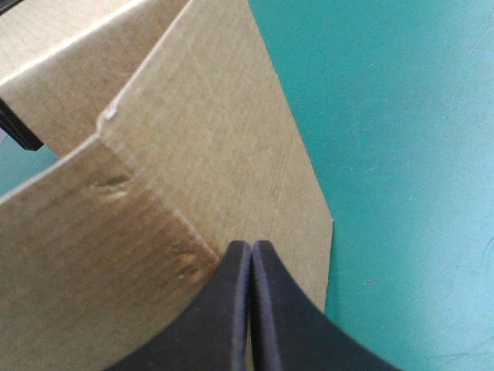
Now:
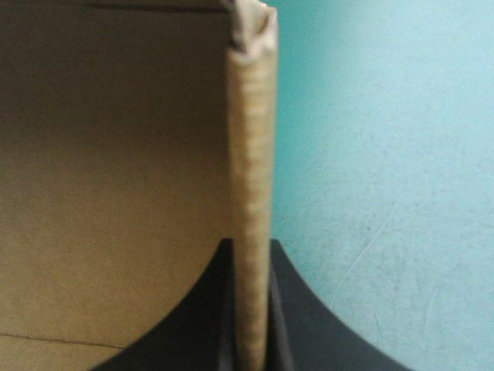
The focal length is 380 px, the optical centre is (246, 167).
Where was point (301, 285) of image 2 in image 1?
on the gripper
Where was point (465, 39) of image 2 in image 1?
out of view
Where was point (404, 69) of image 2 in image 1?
out of view
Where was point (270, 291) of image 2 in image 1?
on the gripper
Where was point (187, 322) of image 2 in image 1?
on the gripper
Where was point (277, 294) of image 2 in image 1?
on the gripper
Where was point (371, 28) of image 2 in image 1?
out of view
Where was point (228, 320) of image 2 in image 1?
on the gripper
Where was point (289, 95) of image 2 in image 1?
out of view
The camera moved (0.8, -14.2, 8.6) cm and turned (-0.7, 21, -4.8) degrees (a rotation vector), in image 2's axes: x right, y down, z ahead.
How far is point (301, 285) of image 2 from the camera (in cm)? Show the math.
Match in image 1: it moves with the camera, so can't triangulate
Depth ≈ 9.1 cm
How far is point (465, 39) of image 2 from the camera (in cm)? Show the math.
Match in image 1: out of view, so can't triangulate
Depth ≈ 29.2 cm
